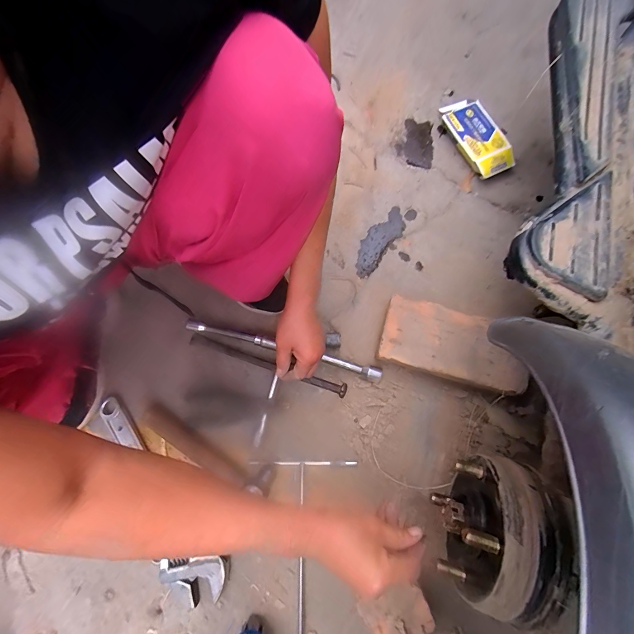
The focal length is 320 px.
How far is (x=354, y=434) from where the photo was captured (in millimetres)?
540

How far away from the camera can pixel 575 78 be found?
460 mm

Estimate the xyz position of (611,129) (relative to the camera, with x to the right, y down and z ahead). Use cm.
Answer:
(39.9, -25.4, 43.0)

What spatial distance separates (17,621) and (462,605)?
2.233 ft

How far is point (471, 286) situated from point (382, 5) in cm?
72.9

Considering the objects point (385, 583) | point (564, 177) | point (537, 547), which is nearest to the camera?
point (537, 547)

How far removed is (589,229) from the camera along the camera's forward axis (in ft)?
1.27

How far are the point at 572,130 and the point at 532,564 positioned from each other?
0.52m

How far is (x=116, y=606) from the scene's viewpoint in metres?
0.49

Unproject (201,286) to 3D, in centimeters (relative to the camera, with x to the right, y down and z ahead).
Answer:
(-22.0, -5.8, 60.2)

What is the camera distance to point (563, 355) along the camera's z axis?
9.30 inches

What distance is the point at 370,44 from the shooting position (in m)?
0.79

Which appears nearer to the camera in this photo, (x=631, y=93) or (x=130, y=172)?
(x=130, y=172)

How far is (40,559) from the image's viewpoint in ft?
1.66

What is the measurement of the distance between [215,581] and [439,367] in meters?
0.47

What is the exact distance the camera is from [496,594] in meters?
0.27

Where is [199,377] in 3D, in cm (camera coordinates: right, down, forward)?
(-21.8, 11.2, 58.8)

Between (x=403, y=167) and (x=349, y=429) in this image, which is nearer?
(x=349, y=429)

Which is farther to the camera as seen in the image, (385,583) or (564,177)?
(564,177)

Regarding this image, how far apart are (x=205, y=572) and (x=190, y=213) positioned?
0.53m

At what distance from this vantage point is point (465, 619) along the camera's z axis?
1.547 feet

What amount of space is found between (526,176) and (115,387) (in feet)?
2.96

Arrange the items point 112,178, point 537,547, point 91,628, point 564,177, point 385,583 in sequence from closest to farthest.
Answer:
1. point 112,178
2. point 537,547
3. point 385,583
4. point 564,177
5. point 91,628
